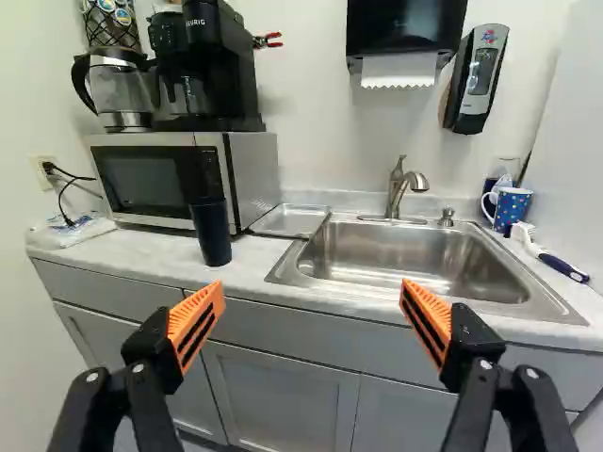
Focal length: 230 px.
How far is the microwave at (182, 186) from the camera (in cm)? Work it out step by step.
Physical size: about 29.1 cm
Endpoints: (182, 133), (182, 228)
Size in pixels = 228 - 133 = 95 px
Depth = focal length * physical size / size in pixels = 230 * 29.1 / 95 = 70.5 cm
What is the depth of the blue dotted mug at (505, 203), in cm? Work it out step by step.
Physical size: about 14.9 cm
Endpoints: (498, 232), (509, 187)
Size in pixels = sqrt((509 - 498)^2 + (232 - 187)^2) = 46 px
Depth = focal length * physical size / size in pixels = 230 * 14.9 / 46 = 74.5 cm
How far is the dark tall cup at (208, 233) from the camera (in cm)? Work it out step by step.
Physical size: about 7.4 cm
Endpoints: (197, 235), (228, 231)
Size in pixels = sqrt((228 - 197)^2 + (235 - 231)^2) = 31 px
Depth = focal length * physical size / size in pixels = 230 * 7.4 / 31 = 54.9 cm
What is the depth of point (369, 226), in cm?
87.0
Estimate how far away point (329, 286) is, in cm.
50.6
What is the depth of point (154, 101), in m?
0.689
